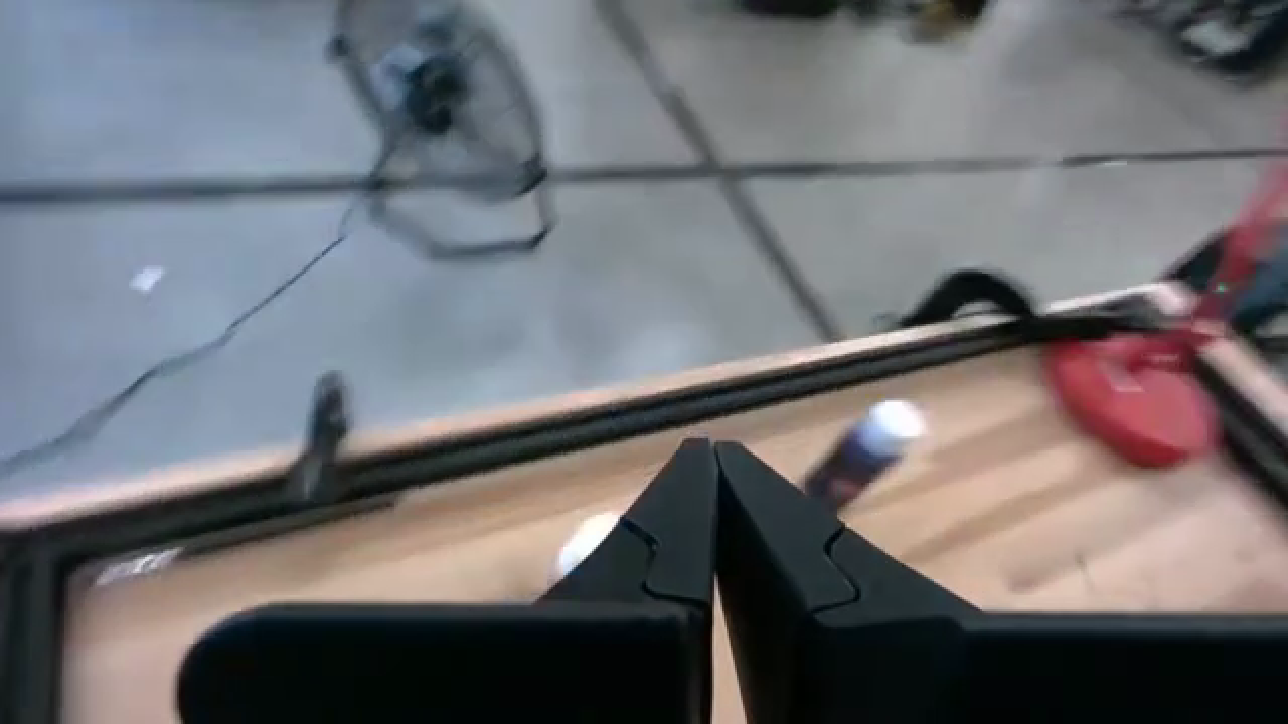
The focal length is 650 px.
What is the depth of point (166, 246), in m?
1.444
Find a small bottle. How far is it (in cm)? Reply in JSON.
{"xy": [878, 439], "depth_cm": 37.1}
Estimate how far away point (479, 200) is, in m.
1.807
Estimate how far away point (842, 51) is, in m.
3.153
